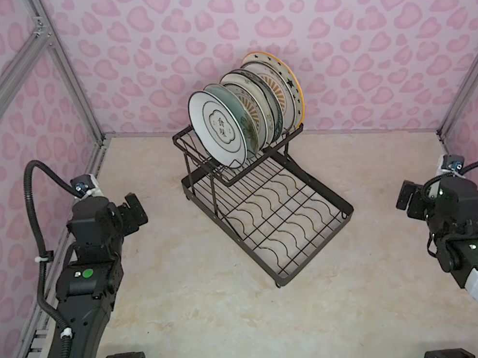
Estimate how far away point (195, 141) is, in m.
0.901
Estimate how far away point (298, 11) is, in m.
0.950
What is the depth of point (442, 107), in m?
1.196
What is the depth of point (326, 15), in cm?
96.2
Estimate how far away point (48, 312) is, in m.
0.498
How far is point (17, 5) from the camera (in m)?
0.865
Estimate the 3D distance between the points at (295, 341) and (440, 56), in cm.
87.2
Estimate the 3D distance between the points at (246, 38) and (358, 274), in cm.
69.5
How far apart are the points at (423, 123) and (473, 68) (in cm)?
24.4
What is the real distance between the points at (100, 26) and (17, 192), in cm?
47.5
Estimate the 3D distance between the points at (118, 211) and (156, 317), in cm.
31.8
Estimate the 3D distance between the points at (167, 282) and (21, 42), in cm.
69.1
